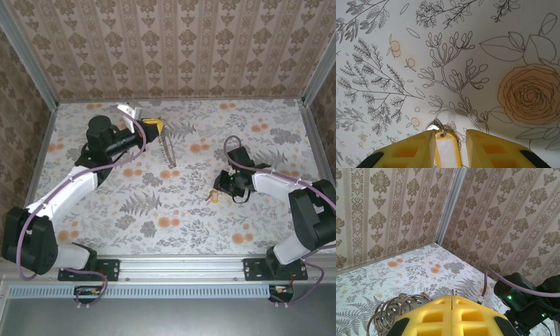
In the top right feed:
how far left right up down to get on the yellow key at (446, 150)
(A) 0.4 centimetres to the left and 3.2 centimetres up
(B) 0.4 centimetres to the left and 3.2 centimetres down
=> B
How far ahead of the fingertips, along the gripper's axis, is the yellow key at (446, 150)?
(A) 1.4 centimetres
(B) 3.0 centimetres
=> A
